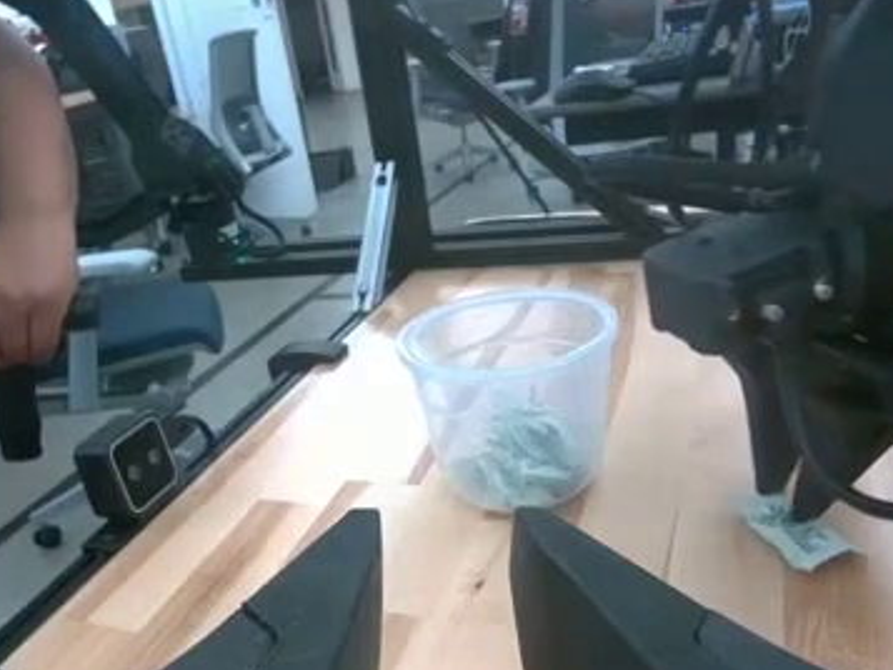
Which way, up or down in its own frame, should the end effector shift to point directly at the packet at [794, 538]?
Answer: Down
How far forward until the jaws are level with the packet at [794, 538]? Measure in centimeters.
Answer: Roughly 20.2 cm
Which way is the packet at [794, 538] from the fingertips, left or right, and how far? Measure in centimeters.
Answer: Right by 16.7 cm
